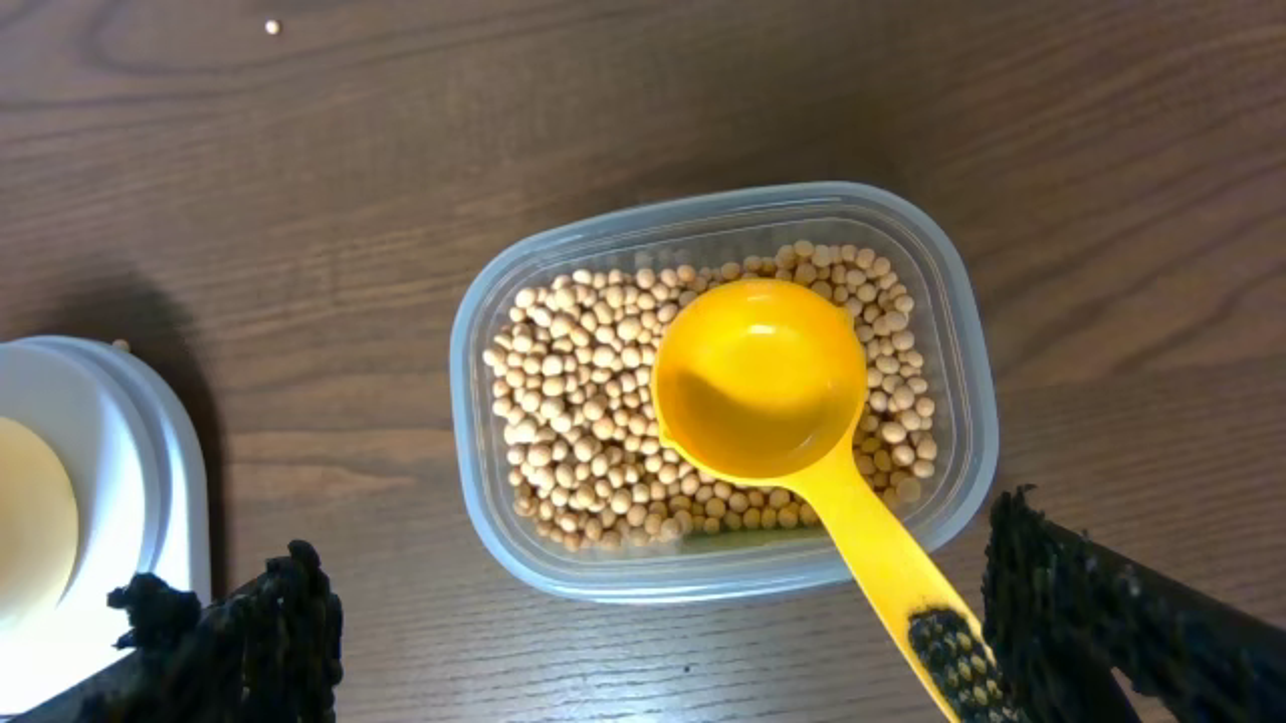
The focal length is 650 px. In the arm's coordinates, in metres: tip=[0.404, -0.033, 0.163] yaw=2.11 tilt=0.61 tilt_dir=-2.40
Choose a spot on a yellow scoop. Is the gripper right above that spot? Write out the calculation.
Yellow scoop: at (760, 364)
Where the gripper would land: (688, 526)
Gap right in the picture ≈ 0.024 m
Gap up in the picture ≈ 0.052 m
Picture right, in the arm's axes = (cos(yaw), sin(yaw)) = (cos(2.11), sin(2.11)) = (-0.513, 0.858)
Picture up, in the arm's axes = (-sin(yaw), cos(yaw)) = (-0.858, -0.513)
Move = gap right × picture right + gap up × picture up = 0.024 × (-0.513, 0.858) + 0.052 × (-0.858, -0.513) = (-0.057, -0.006) m
New position = tip + move = (0.404, -0.033) + (-0.057, -0.006) = (0.347, -0.039) m
Length of the move = √((-0.057)² + (-0.006)²) = 0.057 m
Lined up (within 0.02 m)? 0.057 ≥ 0.02, so no
